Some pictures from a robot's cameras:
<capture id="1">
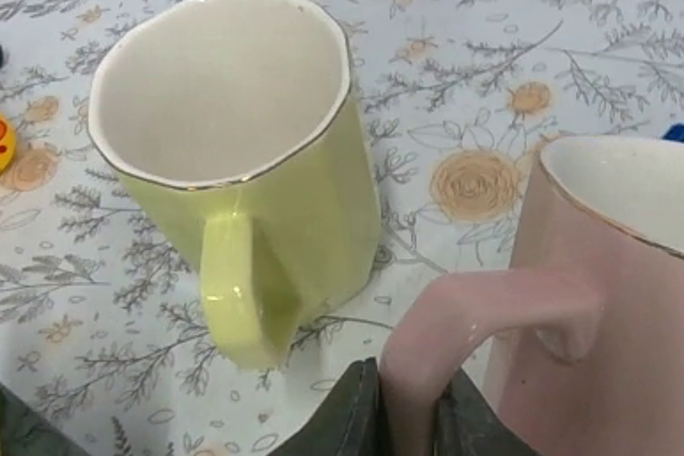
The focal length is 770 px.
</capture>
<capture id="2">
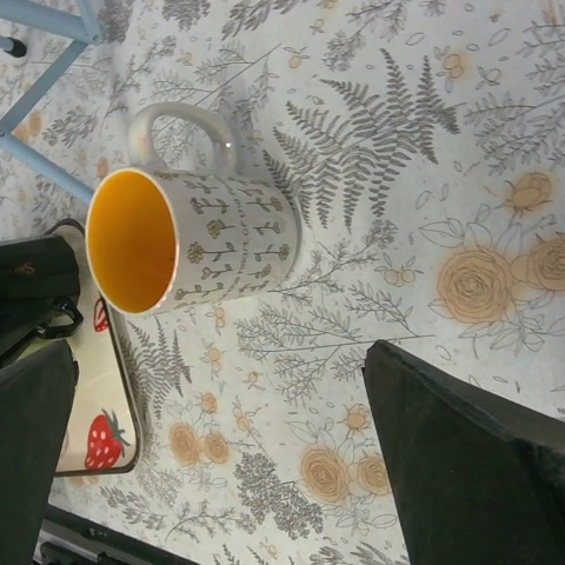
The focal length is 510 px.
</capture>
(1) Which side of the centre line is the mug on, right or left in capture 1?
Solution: Left.
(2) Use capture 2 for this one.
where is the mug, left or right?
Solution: Left.
